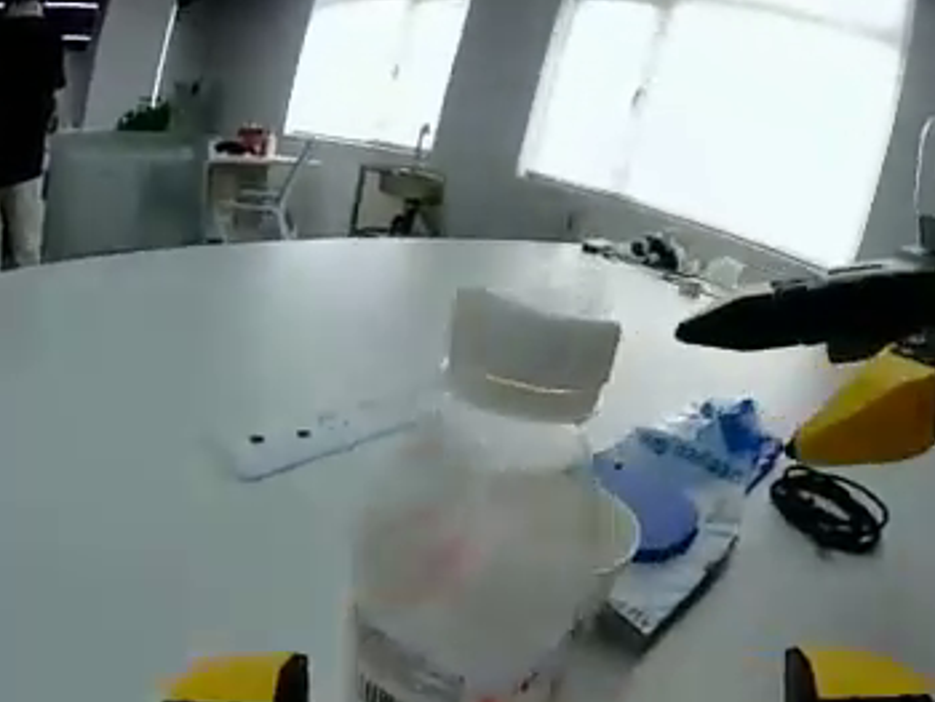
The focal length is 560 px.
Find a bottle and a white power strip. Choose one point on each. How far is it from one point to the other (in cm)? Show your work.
Bottle: pixel (484, 529), depth ~ 10.5 cm
White power strip: pixel (257, 455), depth ~ 32.5 cm
Offset across the image ~ 17.2 cm
Depth offset = 32.5 - 10.5 = 22.0 cm
Distance = sqrt(offset across the image**2 + depth offset**2) = sqrt(17.2**2 + 22.0**2) = 27.9 cm
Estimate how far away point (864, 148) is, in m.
1.934
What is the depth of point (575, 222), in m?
2.719
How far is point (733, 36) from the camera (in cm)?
209.1
